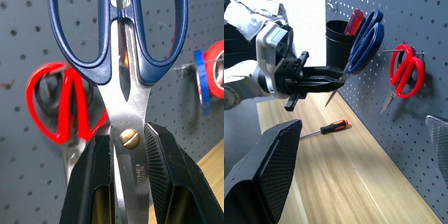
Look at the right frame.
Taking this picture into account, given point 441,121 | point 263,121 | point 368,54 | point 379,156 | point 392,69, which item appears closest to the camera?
point 441,121

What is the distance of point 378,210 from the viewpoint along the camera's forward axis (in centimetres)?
35.6

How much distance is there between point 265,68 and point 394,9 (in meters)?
0.254

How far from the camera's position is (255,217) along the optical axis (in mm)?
65

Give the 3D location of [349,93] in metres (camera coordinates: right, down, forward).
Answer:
(0.048, -0.062, 0.634)

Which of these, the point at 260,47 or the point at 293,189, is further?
the point at 293,189

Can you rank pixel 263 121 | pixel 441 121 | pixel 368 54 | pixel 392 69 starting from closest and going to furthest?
pixel 441 121, pixel 368 54, pixel 392 69, pixel 263 121

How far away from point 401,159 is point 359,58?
315mm

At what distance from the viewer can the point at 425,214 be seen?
1.137ft

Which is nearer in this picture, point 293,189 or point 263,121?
point 293,189

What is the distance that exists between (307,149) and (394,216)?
255mm

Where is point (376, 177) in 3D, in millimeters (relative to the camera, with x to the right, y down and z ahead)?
(91, 149, 416)

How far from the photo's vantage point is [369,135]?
51.9 centimetres

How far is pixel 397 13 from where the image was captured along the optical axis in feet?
1.086

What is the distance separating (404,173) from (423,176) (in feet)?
0.192

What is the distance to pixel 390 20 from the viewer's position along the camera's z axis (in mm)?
354

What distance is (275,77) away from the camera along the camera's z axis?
30.3 cm

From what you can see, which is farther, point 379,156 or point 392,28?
point 379,156

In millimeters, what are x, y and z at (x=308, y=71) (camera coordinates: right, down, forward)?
(-49, -72, 338)

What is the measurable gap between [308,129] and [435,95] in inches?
14.25

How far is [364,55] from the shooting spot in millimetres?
223

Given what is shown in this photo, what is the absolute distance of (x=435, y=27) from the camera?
0.266 m

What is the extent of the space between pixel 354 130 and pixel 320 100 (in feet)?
0.612
